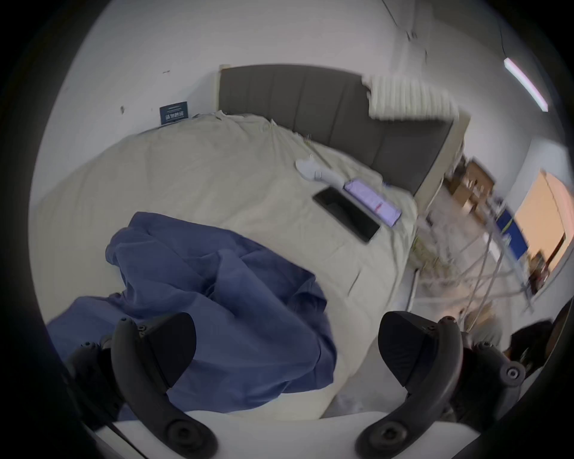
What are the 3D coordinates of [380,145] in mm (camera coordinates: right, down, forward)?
(263, -242, 397)

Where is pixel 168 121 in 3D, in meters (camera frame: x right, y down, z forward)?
(-0.700, -0.639, 0.696)

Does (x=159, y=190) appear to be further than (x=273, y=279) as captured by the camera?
Yes

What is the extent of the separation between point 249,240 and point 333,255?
0.127 m

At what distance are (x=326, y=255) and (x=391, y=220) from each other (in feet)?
0.597

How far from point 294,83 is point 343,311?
676 mm

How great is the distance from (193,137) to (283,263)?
0.494m

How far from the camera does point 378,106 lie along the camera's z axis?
31.3 cm

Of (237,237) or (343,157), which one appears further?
(343,157)

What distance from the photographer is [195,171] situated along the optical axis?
0.317 metres

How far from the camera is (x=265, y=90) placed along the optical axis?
1.764ft

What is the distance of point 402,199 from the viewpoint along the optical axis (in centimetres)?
37.3

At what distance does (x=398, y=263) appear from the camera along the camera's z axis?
0.869ft

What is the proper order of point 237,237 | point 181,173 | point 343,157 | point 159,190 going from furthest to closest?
point 343,157 > point 181,173 > point 159,190 > point 237,237

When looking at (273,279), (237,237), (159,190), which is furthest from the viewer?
(159,190)

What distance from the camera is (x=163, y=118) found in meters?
0.660

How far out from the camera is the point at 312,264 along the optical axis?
0.772 ft

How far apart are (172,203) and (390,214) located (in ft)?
1.421

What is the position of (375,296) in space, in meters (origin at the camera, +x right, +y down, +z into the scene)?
(0.130, 0.099, 0.219)

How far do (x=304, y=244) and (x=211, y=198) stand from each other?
0.180 m

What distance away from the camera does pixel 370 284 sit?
0.230 m

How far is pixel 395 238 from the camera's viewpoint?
0.965ft
